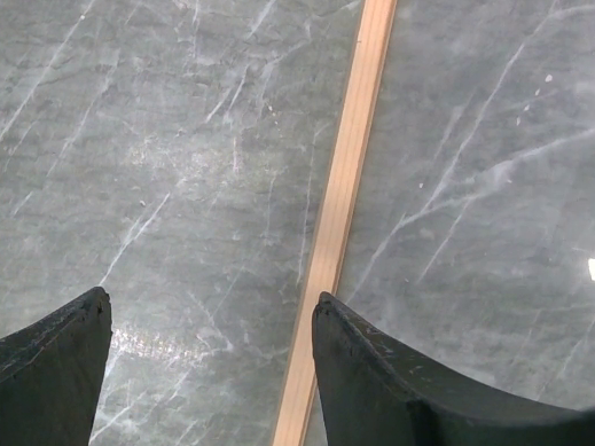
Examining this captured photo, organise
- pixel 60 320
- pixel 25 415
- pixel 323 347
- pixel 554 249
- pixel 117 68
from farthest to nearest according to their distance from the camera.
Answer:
1. pixel 554 249
2. pixel 117 68
3. pixel 323 347
4. pixel 60 320
5. pixel 25 415

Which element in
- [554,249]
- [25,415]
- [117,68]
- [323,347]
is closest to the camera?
[25,415]

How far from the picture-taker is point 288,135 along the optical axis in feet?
0.993

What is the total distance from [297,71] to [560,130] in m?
0.159

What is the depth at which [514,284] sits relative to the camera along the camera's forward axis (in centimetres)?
31.7

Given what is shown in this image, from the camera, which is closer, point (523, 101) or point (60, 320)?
point (60, 320)

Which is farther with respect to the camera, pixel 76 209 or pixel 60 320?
pixel 76 209

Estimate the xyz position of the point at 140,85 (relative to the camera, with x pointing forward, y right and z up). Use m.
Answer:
(0.295, -0.096, 0.084)

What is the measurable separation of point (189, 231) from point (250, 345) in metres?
0.081

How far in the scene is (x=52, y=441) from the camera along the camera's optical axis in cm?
9.3

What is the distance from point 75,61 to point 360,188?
0.191 metres

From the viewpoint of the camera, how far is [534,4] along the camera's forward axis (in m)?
0.310

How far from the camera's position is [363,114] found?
0.995 ft

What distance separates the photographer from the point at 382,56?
0.303 metres

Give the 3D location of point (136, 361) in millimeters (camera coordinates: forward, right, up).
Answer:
(302, -102, -88)

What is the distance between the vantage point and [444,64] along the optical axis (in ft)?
1.010

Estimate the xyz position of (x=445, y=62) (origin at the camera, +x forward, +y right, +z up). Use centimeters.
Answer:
(30.8, 8.5, 9.4)

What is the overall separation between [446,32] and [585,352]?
211 millimetres

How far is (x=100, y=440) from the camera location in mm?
302

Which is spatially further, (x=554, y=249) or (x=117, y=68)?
(x=554, y=249)

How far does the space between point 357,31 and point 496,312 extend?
189 millimetres

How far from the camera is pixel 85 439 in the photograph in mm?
116

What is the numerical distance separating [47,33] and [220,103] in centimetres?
11.6
